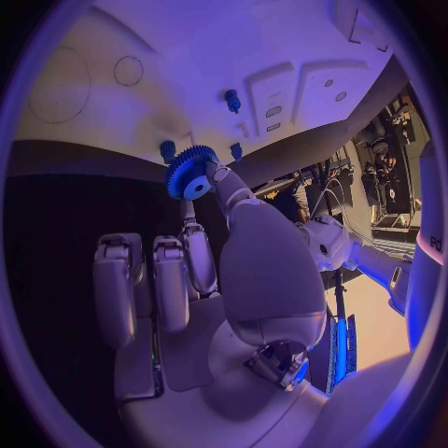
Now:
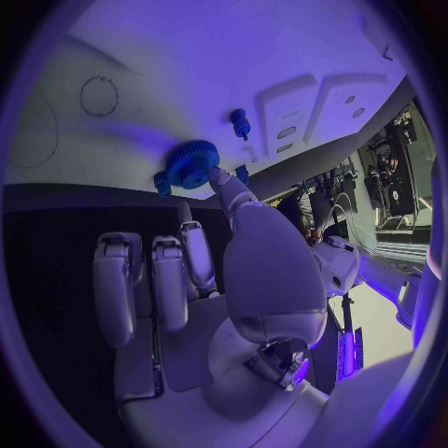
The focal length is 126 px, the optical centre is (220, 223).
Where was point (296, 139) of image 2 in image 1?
[283, 119]
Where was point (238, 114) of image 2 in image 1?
[231, 93]
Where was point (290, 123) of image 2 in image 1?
[276, 103]
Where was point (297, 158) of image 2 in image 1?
[288, 141]
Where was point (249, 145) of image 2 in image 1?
[242, 122]
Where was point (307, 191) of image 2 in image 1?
[303, 183]
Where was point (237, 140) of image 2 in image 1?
[231, 116]
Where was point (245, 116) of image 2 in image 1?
[236, 95]
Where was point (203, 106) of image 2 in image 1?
[204, 86]
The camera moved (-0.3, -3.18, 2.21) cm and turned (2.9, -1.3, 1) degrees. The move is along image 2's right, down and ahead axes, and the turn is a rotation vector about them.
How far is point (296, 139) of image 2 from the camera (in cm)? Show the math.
Same point in image 1: (283, 119)
Lens distortion: too large to triangulate
Depth ≈ 14.1 cm
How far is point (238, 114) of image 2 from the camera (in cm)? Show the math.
Same point in image 1: (231, 93)
Lens distortion: too large to triangulate
Depth ≈ 8.8 cm
